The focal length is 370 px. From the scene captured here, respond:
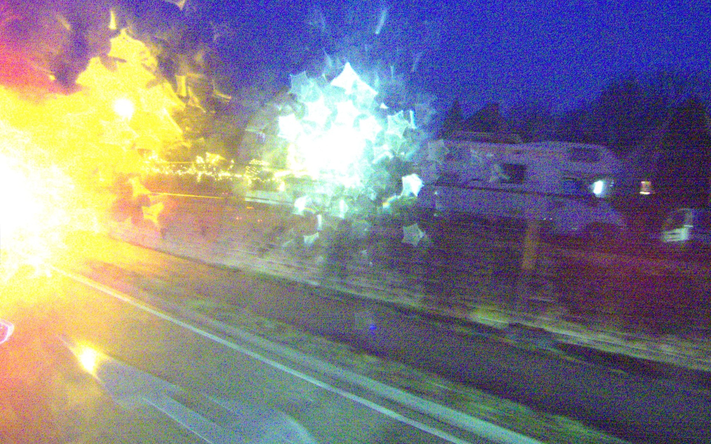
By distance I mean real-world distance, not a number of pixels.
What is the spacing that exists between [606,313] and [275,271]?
7.64 m

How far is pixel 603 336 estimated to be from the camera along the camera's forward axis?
772cm

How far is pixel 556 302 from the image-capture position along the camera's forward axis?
8063mm

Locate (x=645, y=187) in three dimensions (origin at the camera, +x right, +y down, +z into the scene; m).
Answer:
(24.10, -3.57, 30.57)

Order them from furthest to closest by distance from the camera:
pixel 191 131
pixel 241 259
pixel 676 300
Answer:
pixel 191 131 > pixel 241 259 > pixel 676 300

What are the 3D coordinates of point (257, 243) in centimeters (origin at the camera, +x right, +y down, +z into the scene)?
(-265, 29, 973)

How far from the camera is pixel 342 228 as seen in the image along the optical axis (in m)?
9.34

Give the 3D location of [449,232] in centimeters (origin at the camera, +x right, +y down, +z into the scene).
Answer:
(220, 2, 866)

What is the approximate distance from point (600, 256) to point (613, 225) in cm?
273

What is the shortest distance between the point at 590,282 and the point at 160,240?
38.9ft

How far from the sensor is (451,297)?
8480mm

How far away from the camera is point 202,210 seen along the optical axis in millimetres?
10524

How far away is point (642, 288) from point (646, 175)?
29.6 metres

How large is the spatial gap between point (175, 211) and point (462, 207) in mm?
8746

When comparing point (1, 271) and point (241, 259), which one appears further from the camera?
point (241, 259)

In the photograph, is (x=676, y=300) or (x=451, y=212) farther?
(x=451, y=212)

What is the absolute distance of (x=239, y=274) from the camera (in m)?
9.39

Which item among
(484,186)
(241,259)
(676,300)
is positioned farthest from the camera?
(484,186)

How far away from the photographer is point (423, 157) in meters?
11.2

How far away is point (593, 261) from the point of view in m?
7.96

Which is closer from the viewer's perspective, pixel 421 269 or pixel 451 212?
pixel 421 269

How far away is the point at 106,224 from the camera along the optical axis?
13607mm

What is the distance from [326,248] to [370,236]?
1188mm
